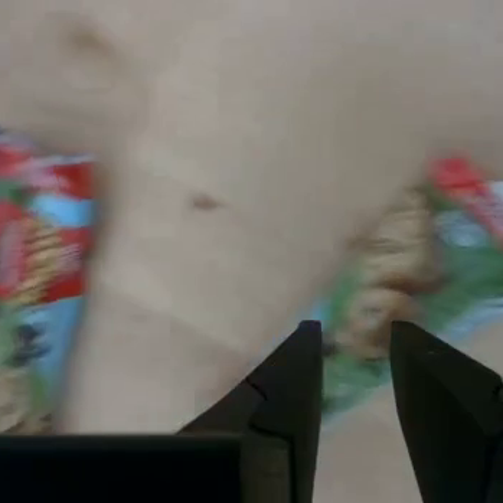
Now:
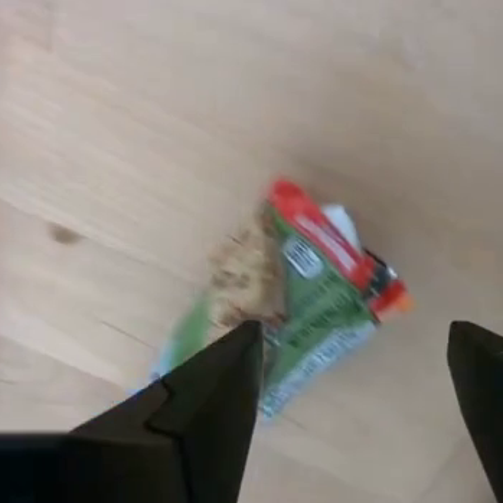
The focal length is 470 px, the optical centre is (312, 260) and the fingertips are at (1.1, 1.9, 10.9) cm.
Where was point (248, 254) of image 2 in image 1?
[402, 224]
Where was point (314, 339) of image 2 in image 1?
[465, 307]
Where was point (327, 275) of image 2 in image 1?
[485, 247]
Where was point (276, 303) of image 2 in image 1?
[427, 271]
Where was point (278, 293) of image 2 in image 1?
[430, 262]
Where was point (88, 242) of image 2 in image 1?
[226, 210]
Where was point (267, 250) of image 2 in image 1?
[421, 221]
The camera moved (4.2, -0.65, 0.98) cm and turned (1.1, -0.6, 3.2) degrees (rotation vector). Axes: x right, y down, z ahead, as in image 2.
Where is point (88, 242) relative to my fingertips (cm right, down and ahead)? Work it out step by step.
Match in image 1: (226, 210)
Lens distortion: small
Without the rotation = (226, 210) rotated by (-1.1, 0.6, -3.2) degrees = (229, 224)
Shift in x = 229 - 88 = 141 px
Pixels from centre = 229 - 312 = -83 px
Depth = (focal length × move right - pixels from centre × move ahead) / shift = (470 × 4.2 - (-83) × 0.98) / 141 = (1974 - (-81.34)) / 141 = 2055.34 / 141 = 14.6 cm
Right of the camera = (x - centre x) × depth / focal length = (88 - 312) × 14.6 / 470 = -7.0 cm
Down from the camera = (y - centre y) × depth / focal length = (242 - 260) × 14.6 / 470 = -0.6 cm
Offset = (right, down, depth) - fingertips = (-7.0, -0.6, 14.6) - (1.1, 1.9, 10.9) = (-8.1, -2.5, 3.7) cm
Would closing now pinch that exact spot? no
